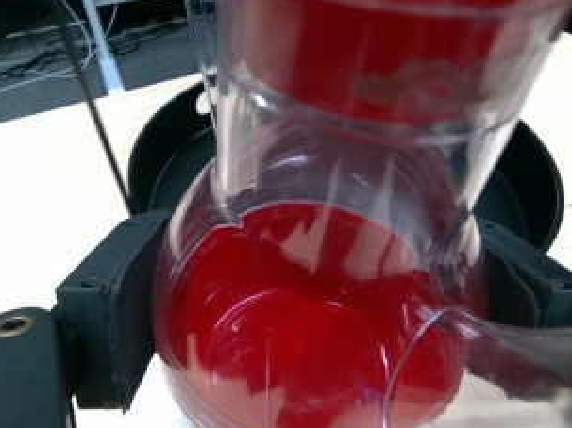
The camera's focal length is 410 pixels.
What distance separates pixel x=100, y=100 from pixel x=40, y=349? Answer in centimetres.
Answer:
About 37.3 centimetres.
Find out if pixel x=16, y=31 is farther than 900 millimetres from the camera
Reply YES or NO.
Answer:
YES
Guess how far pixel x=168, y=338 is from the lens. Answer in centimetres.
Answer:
I'd say 8.2 centimetres.
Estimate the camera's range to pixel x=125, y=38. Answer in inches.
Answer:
Its depth is about 78.8 inches.
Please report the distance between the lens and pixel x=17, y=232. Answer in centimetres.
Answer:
About 26.2 centimetres.
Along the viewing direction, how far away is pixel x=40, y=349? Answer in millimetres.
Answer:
About 59 millimetres from the camera.
